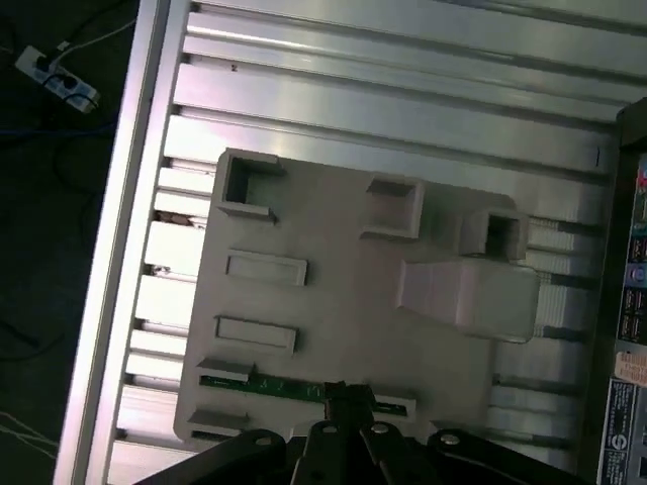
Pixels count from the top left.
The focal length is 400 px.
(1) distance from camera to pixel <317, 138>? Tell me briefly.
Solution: Roughly 11.5in.
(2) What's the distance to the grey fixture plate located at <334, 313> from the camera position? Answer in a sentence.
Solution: I'd say 11.1in.
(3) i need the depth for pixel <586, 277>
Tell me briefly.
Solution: About 11.6in.
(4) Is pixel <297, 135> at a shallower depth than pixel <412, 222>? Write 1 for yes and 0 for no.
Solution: 0
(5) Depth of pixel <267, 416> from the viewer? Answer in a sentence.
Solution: Its depth is about 10.9in.
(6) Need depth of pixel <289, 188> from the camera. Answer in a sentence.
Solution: The camera is 11.2in from pixel <289, 188>.
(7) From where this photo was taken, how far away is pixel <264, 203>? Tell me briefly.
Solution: Somewhere near 11.2in.
